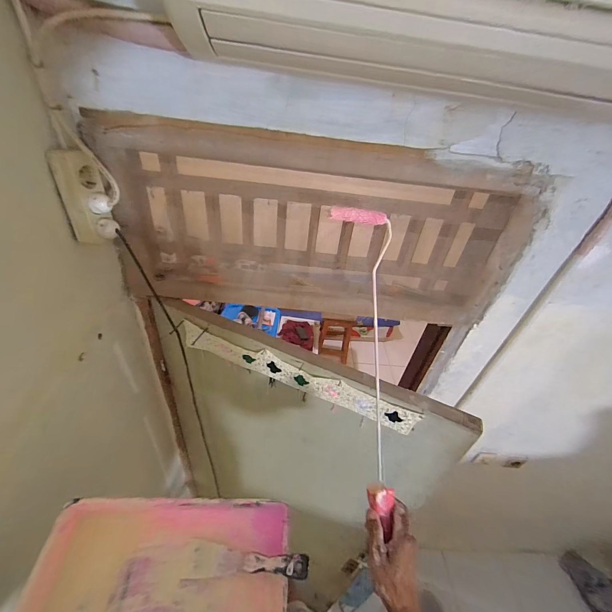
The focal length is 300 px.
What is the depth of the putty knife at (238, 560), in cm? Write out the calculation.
Opposite edges: (195, 558), (309, 558)
Actual size across the line of sight ≈ 17.3 cm
Size in the image = 309 − 195 = 114 px
Depth = focal length × actual size / size in the image = 300 × 17.3 / 114 = 45.5 cm
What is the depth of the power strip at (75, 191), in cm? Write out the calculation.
Opposite edges: (66, 149), (100, 244)
Actual size across the line of sight ≈ 18.1 cm
Size in the image = √((100 − 66)² + (244 − 149)²) = 101 px
Depth = focal length × actual size / size in the image = 300 × 18.1 / 101 = 53.8 cm
